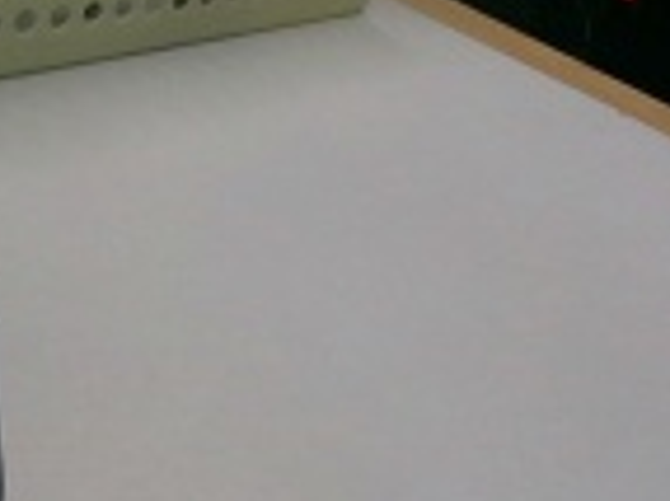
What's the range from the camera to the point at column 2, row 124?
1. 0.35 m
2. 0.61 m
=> 1.
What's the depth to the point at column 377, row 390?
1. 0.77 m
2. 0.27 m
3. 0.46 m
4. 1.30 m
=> 2.
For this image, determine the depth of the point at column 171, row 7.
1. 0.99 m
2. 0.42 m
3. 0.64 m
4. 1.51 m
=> 2.
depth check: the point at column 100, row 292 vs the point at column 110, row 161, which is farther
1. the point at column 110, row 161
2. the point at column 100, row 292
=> 1.
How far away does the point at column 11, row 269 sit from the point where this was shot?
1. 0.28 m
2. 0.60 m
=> 1.
